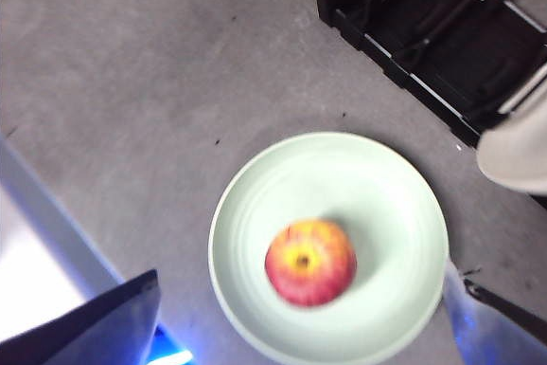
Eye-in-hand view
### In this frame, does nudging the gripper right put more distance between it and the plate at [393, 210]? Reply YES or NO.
NO

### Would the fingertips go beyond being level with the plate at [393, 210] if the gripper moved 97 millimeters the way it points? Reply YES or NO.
NO

